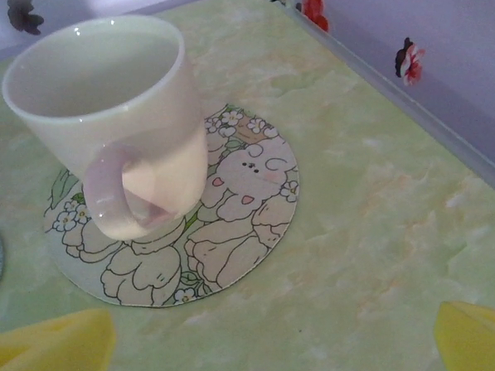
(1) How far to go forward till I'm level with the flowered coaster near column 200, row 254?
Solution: about 0.098 meters
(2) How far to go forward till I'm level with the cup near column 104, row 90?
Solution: about 0.121 meters
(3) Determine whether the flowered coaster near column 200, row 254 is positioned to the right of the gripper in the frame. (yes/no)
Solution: no
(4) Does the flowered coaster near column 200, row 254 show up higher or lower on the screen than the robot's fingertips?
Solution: higher
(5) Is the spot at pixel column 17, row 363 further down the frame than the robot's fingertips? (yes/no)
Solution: yes
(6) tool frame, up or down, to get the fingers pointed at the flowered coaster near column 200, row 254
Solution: down
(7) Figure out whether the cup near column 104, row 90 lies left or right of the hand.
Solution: left
